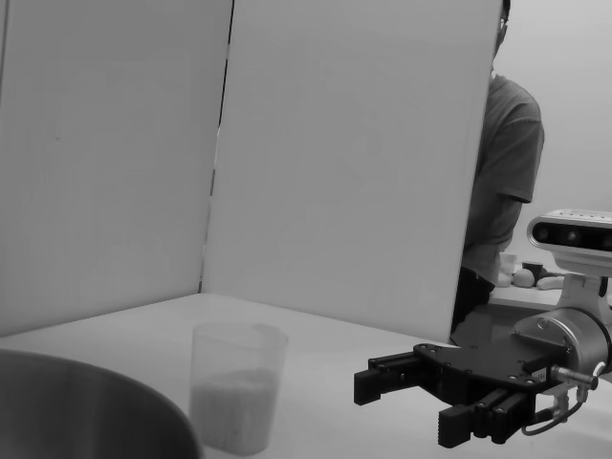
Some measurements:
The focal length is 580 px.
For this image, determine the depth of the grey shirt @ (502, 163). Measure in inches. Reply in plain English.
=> By my estimate, the grey shirt @ (502, 163) is 38.0 inches from the camera.
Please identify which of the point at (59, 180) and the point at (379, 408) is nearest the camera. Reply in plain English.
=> Comparing how far the point at (59, 180) and the point at (379, 408) are from the camera, the nearer is the point at (379, 408).
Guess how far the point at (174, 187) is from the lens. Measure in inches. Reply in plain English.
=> From the viewpoint of this photo, the point at (174, 187) is 32.5 inches away.
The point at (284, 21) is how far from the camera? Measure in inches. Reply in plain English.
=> The camera depth at the point at (284, 21) is 34.0 inches.
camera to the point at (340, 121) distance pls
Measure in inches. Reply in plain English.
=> The point at (340, 121) has a depth from the camera of 32.5 inches.
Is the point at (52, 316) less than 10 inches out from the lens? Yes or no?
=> no
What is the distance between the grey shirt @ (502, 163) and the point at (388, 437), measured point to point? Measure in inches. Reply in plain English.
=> distance from the grey shirt @ (502, 163) to the point at (388, 437) is roughly 25.3 inches
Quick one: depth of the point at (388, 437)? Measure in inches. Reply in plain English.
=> The camera is separated from the point at (388, 437) by 17.5 inches.
